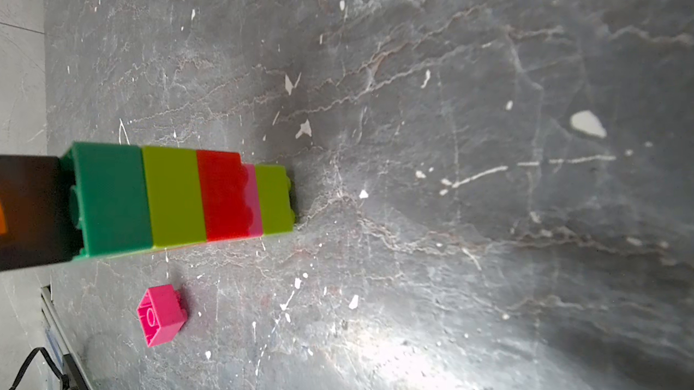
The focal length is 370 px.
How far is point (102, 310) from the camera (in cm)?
44.1
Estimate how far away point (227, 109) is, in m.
0.225
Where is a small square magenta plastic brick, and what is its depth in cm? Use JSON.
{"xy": [162, 315], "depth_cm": 26.8}
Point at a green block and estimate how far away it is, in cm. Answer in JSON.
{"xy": [169, 165], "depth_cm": 12.8}
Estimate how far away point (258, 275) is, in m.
0.215
